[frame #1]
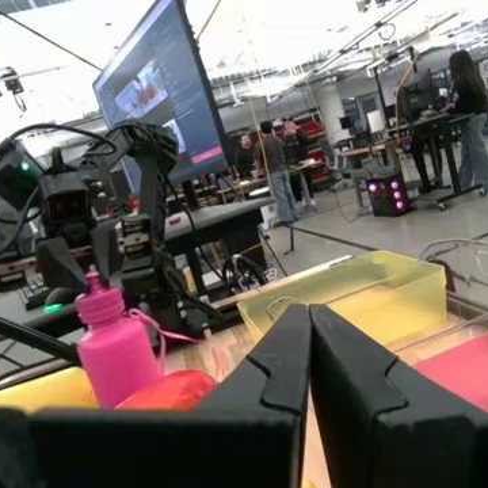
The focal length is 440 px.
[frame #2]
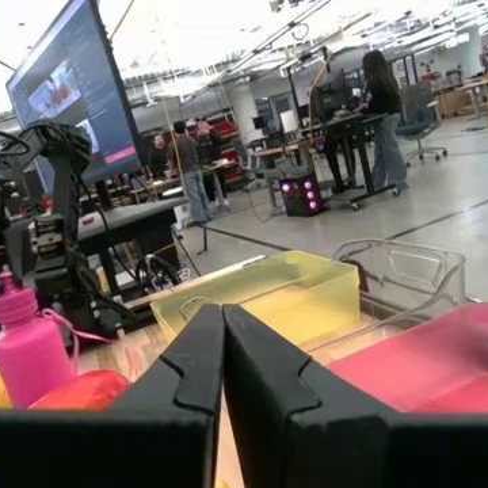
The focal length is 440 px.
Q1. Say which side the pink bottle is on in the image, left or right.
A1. left

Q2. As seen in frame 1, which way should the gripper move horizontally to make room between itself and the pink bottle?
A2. right

